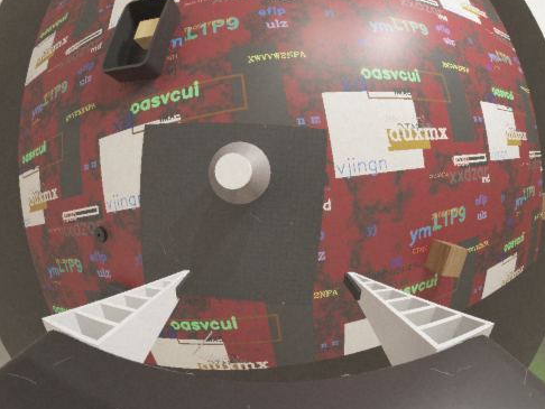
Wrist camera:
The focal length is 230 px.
Say the depth of the bottle seen at (239, 173). In centimeters, please.

18.4

Next: the gear seen at (100, 234) or the block seen at (146, 33), which is closer to the camera?

block

Tell me which of the bin seen at (130, 49) and the surface at (252, 148) is more distant from the lens.

bin seen at (130, 49)

